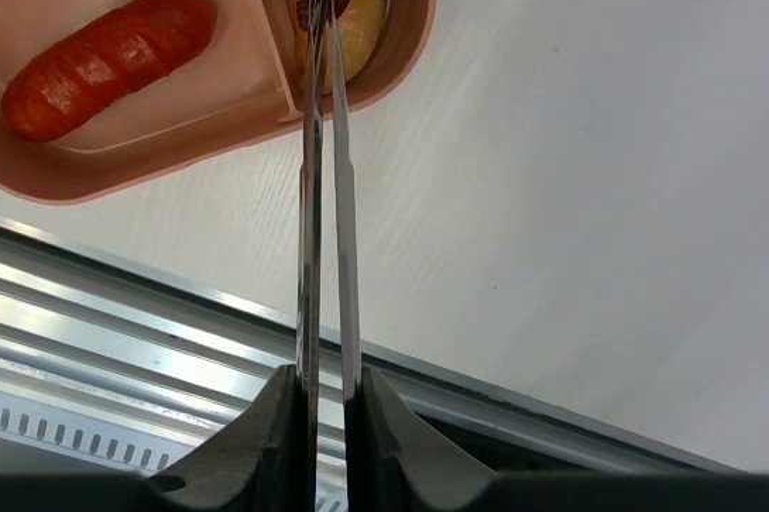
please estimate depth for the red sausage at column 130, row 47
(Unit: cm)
20.0

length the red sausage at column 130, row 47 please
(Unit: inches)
3.7

